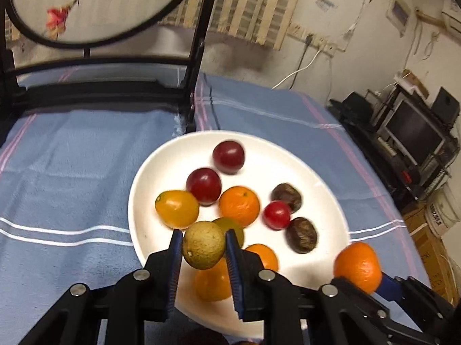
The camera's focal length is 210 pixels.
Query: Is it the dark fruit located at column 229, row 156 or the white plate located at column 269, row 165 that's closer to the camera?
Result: The dark fruit is closer.
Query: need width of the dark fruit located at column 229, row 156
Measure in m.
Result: About 0.039 meters across.
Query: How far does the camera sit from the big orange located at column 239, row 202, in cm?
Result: 20.2 centimeters from the camera.
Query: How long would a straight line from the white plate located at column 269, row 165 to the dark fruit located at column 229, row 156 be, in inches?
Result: I'd say 3.0 inches.
